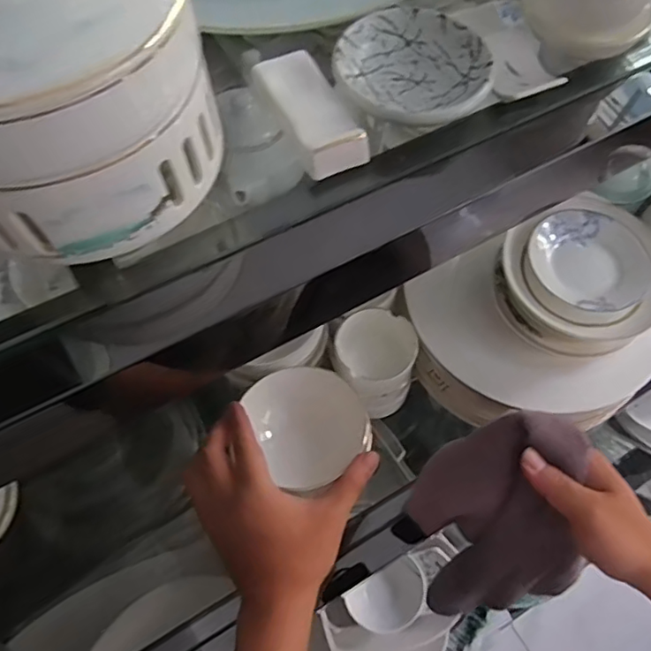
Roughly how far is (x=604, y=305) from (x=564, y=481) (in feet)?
0.577

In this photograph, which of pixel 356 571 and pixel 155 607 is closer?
pixel 155 607

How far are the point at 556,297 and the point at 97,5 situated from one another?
0.400 metres

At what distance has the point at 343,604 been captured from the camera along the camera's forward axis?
0.757 meters

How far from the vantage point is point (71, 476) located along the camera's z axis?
30.98 inches

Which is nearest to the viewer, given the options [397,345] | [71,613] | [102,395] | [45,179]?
[45,179]

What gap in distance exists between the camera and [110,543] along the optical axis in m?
0.887

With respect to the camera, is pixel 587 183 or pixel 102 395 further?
pixel 587 183

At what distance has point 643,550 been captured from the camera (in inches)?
14.44

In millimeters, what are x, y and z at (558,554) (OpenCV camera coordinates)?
(189, 185, 439)

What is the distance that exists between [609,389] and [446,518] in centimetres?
30.8

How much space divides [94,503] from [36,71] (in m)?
0.756

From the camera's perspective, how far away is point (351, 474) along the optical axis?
0.445m

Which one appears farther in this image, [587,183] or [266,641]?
[587,183]

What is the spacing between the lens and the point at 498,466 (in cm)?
42.3

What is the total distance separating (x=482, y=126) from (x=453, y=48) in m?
0.046

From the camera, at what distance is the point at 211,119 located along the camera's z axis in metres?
0.284

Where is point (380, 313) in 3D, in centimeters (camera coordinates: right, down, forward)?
(5.4, -1.1, 54.7)

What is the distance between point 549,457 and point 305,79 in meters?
0.293

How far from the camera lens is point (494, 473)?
426mm

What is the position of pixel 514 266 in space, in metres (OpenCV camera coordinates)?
(0.170, -0.052, 0.502)

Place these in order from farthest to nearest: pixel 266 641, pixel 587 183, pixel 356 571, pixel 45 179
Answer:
1. pixel 356 571
2. pixel 587 183
3. pixel 266 641
4. pixel 45 179

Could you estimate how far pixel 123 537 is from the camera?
89.7cm
